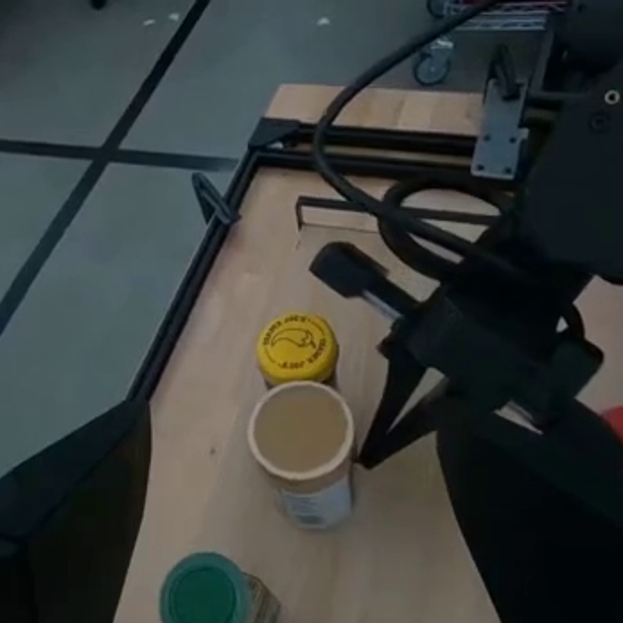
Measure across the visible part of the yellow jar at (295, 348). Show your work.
True size ≈ 4.9 cm
Opposite edges: (255, 351), (337, 346)
Apparent size = √((337 − 255)² + (351 − 346)²) = 82 px
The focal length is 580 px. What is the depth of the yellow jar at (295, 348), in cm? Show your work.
Distance = focal length × true size / apparent size = 580 × 4.9 / 82 = 34.7 cm
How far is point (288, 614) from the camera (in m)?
0.37
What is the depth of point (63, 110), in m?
2.44
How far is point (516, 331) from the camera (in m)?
0.24
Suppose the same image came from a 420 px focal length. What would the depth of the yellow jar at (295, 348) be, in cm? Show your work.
Distance = focal length × true size / apparent size = 420 × 4.9 / 82 = 25.1 cm
